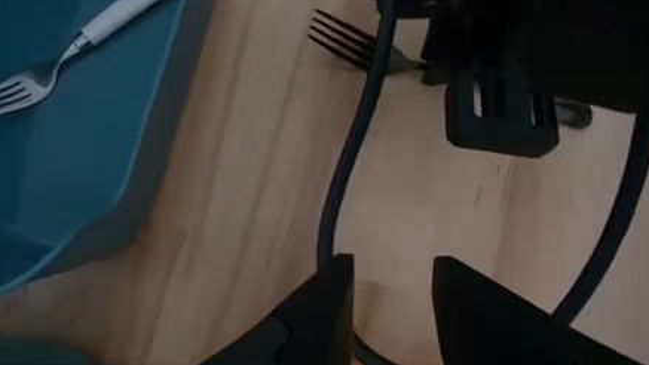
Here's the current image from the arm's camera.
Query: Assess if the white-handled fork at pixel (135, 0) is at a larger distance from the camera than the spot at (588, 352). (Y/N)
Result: Y
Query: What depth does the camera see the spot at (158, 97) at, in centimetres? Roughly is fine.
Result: 26 cm.
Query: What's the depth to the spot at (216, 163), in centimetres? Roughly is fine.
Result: Estimated at 33 cm.
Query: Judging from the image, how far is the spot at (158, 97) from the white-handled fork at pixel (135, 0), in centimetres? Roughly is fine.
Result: I'd say 11 cm.
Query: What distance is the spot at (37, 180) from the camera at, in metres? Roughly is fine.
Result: Approximately 0.32 m.
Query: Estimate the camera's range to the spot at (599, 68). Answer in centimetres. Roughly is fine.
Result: 14 cm or so.
